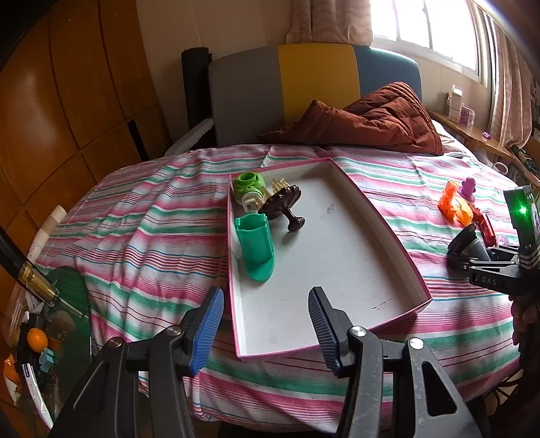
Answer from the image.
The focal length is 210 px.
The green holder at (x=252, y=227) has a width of 0.03 meters.
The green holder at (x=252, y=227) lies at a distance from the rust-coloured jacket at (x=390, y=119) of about 0.52 meters.
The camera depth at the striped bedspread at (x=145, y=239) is 0.32 meters.
